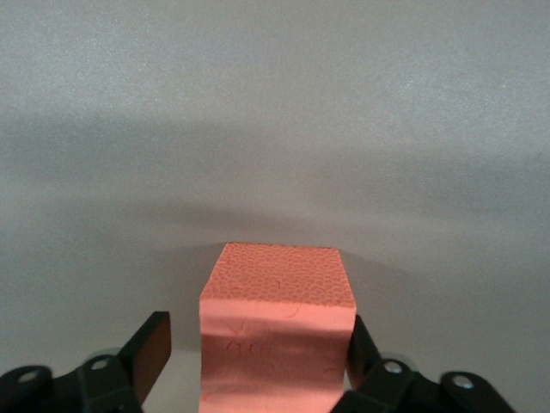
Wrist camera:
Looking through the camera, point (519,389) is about 0.19m away.
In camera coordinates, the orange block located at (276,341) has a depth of 0.13m.
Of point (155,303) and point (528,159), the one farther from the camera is point (155,303).
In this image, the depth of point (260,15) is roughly 0.15m.
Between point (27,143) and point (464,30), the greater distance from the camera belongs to point (27,143).
